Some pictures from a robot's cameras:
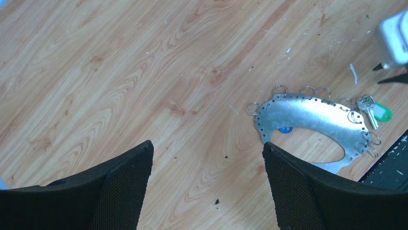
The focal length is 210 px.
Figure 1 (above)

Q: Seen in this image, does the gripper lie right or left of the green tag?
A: left
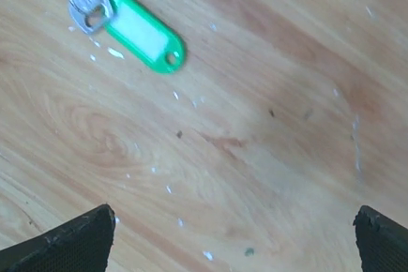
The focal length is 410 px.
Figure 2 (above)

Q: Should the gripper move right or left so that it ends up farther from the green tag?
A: right
